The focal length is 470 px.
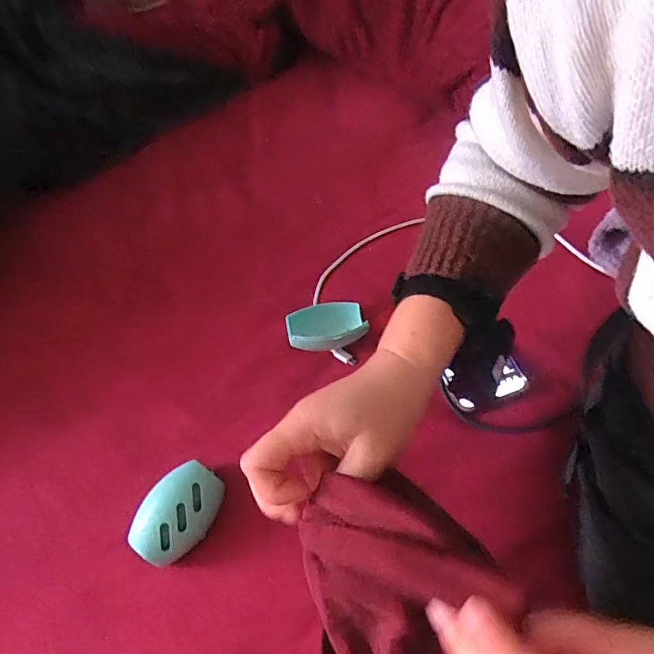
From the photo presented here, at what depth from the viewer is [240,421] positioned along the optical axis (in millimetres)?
506

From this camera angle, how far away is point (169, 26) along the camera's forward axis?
2.986ft

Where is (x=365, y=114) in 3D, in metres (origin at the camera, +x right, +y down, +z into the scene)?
(0.062, -0.346, 0.760)

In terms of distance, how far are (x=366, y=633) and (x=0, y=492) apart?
0.40m

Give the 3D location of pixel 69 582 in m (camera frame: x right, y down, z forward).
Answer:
(-0.235, 0.233, 0.427)

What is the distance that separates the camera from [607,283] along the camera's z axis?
52.6 cm

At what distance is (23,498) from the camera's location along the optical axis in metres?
0.47

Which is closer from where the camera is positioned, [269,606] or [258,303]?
[269,606]

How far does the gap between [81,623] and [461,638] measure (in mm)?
366

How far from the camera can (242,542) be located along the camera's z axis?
41.9 cm

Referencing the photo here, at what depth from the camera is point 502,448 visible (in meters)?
0.45

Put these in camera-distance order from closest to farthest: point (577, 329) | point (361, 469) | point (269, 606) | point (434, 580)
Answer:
point (434, 580), point (361, 469), point (269, 606), point (577, 329)

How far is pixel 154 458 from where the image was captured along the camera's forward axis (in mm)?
479

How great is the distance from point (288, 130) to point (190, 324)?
1.348 feet

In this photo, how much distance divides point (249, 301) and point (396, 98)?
420 mm

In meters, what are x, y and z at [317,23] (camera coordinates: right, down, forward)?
(-0.017, -0.550, 0.847)

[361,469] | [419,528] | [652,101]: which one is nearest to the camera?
[652,101]

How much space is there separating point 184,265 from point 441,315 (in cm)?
43.2

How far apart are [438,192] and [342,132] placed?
0.49m

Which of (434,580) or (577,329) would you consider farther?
(577,329)

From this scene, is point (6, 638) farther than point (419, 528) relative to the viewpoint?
Yes

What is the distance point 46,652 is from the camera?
1.297 ft

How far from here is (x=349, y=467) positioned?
0.911 ft
